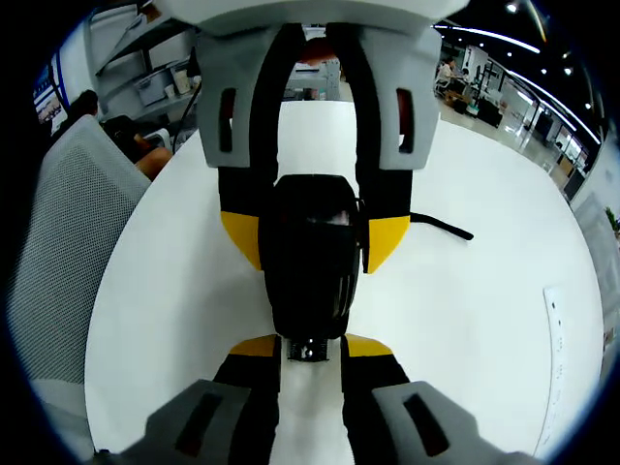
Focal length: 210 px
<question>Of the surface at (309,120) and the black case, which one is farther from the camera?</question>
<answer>surface at (309,120)</answer>
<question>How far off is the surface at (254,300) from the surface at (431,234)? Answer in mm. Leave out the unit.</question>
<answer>177</answer>
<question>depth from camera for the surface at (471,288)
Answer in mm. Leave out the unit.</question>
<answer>149</answer>
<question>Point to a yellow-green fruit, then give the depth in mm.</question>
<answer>no yellow-green fruit in view</answer>
